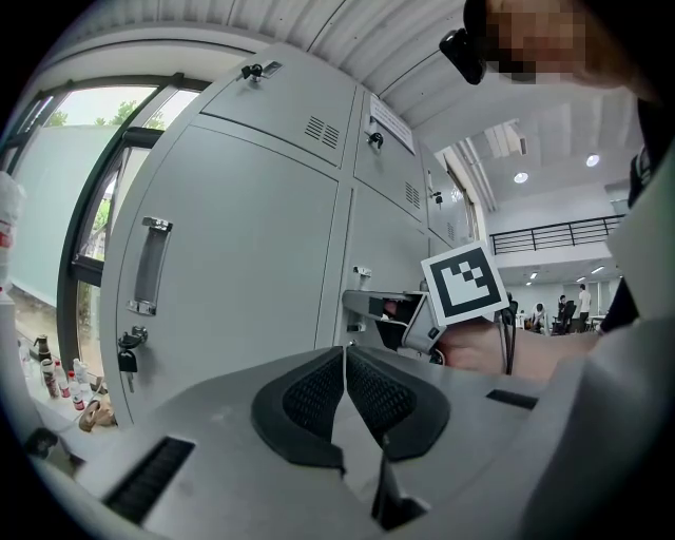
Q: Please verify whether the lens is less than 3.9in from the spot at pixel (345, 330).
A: no
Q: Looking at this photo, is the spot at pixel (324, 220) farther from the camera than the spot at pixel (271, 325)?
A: yes
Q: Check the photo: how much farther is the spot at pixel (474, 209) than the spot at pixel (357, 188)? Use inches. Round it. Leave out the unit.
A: 171
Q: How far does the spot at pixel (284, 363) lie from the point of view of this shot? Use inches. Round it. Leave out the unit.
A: 3
